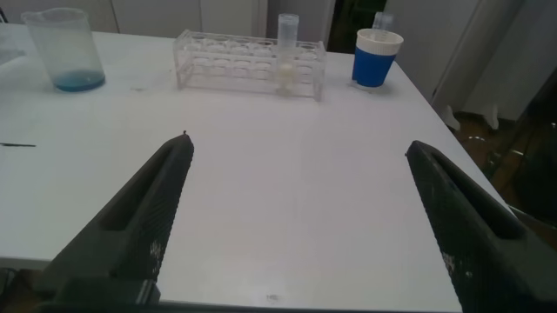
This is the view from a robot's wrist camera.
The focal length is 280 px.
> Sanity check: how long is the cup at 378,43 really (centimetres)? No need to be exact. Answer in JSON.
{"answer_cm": 10}
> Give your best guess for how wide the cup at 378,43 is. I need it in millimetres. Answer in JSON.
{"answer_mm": 61}
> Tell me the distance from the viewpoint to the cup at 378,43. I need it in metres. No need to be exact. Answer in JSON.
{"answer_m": 0.45}
